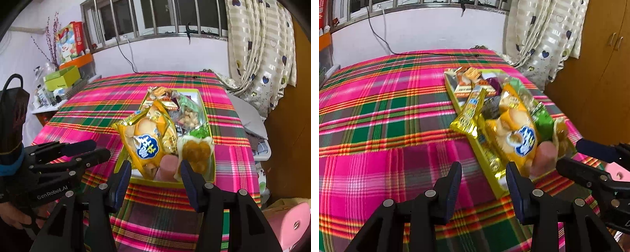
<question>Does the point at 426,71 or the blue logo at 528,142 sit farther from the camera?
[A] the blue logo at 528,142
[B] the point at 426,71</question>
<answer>[B]</answer>
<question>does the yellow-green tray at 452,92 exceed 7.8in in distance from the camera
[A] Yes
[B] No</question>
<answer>[A]</answer>
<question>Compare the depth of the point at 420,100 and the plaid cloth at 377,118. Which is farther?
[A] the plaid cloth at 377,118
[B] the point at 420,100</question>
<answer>[B]</answer>
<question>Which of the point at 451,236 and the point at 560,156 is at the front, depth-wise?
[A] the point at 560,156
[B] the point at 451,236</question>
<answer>[B]</answer>
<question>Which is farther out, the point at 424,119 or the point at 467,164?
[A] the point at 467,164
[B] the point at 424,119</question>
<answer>[B]</answer>
